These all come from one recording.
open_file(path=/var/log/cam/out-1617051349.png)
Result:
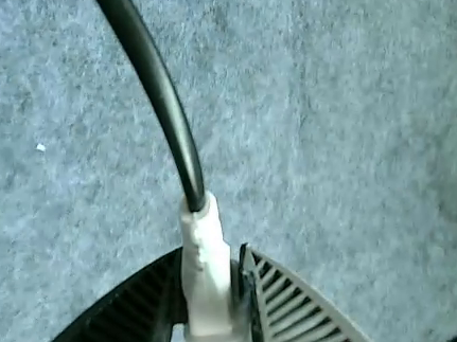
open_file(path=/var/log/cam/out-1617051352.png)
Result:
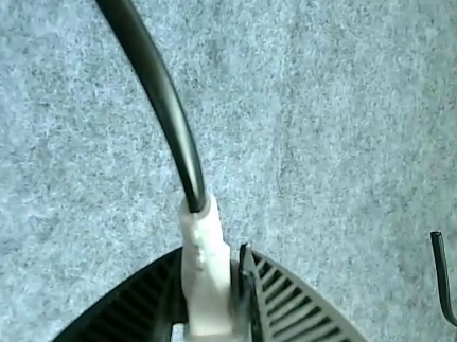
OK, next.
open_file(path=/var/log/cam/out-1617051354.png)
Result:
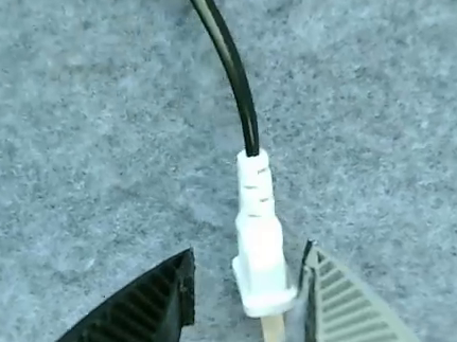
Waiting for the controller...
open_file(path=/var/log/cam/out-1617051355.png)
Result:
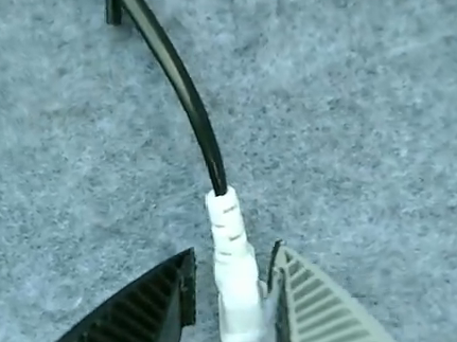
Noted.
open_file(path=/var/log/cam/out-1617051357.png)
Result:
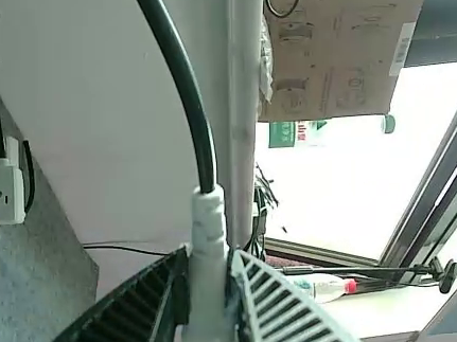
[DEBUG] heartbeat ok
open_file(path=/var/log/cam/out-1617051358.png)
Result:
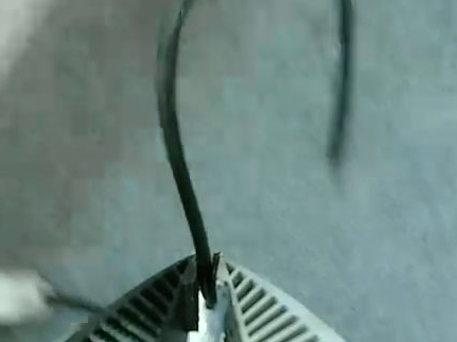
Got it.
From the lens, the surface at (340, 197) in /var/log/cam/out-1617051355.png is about 0.12 m away.
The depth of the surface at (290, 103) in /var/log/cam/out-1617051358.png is 0.23 m.
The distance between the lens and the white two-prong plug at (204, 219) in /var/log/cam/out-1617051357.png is 0.13 m.
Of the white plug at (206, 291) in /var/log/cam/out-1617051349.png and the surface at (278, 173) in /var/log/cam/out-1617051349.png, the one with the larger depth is the surface at (278, 173) in /var/log/cam/out-1617051349.png.
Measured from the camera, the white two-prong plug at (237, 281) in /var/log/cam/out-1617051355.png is 0.11 m away.
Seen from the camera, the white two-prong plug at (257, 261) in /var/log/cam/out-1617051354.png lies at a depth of 0.12 m.
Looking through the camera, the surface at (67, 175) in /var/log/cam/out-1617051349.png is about 0.18 m away.
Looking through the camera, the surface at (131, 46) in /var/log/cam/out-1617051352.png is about 0.09 m away.
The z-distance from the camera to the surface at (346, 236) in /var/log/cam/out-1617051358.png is 0.21 m.
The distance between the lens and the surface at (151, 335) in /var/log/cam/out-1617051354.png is 0.10 m.
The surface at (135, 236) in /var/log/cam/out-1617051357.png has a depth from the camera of 0.74 m.
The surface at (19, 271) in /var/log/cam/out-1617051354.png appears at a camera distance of 0.14 m.
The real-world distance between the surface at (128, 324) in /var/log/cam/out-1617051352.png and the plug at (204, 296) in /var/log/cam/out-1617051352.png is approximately 0.02 m.
